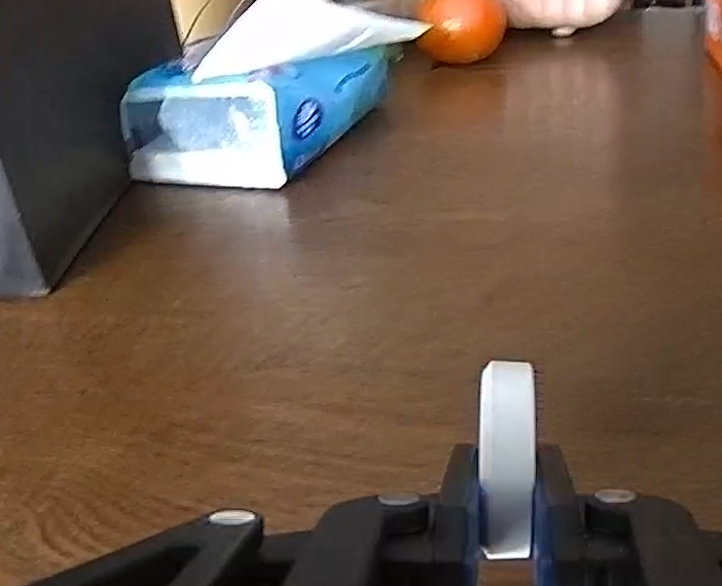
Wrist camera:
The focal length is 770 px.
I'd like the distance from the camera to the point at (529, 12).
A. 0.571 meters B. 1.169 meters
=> A
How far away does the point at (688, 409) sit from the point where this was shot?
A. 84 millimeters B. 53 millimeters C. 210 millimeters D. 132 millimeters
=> C
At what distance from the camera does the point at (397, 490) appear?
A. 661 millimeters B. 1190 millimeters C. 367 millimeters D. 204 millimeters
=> D
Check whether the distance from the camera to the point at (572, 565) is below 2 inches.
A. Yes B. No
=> B
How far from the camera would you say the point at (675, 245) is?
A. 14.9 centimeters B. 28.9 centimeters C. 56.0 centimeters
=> B
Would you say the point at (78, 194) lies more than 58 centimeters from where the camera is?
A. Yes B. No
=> B
